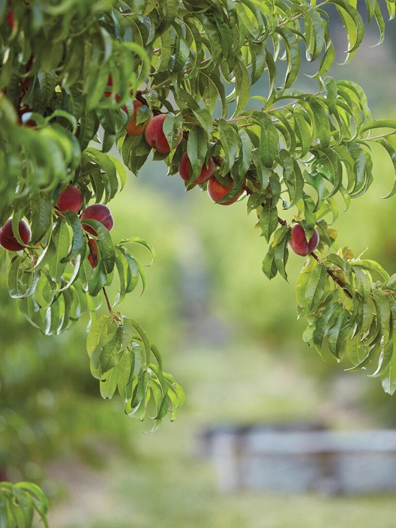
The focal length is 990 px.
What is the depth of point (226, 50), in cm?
162.7
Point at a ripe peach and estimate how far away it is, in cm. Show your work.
Position in the image: (159, 134)
Edges: (151, 118), (167, 152)
Size in pixels = √((167 - 151)² + (152 - 118)²) = 38 px
True size ≈ 6.5 cm
Distance = focal length · true size / size in pixels = 990 · 6.5 / 38 = 169.3 cm
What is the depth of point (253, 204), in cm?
176.4
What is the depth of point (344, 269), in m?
1.800
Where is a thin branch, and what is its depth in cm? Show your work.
Position in the image: (104, 287)
Edges: (85, 234), (116, 323)
Size in pixels = √((116 - 85)² + (323 - 234)²) = 94 px
True size ≈ 17.1 cm
Distance = focal length · true size / size in pixels = 990 · 17.1 / 94 = 180.1 cm
